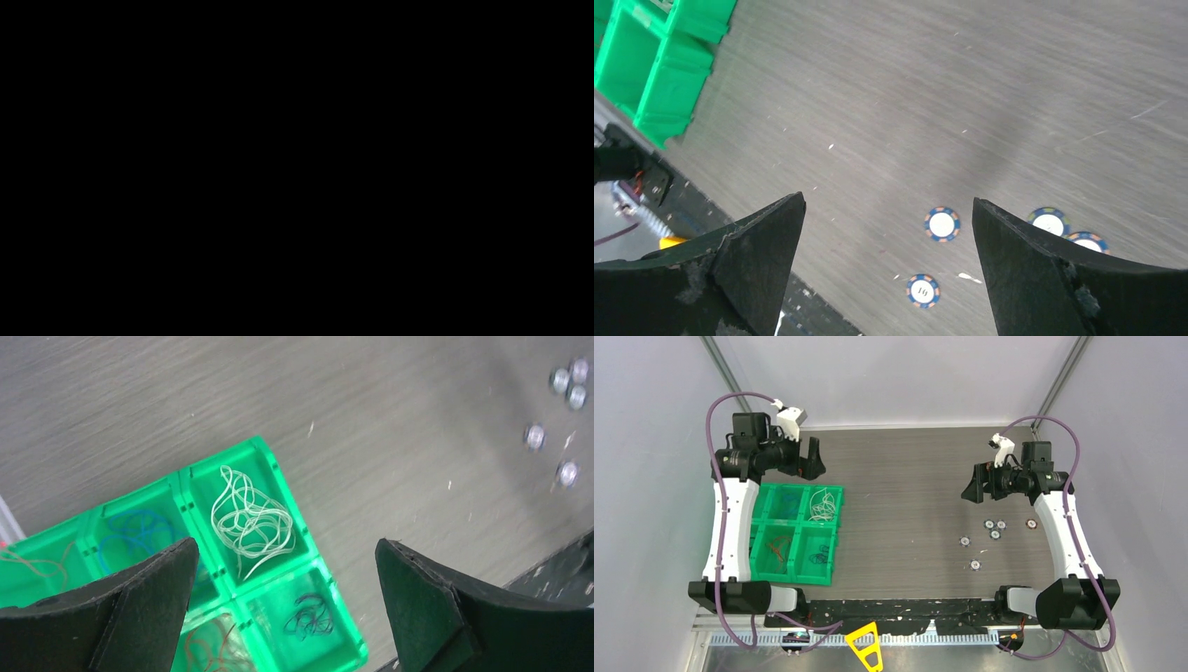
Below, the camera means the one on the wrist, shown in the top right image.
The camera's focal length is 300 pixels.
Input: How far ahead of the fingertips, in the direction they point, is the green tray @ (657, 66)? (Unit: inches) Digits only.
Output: 11.2
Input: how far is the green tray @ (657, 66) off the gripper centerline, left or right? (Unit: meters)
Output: left by 0.317
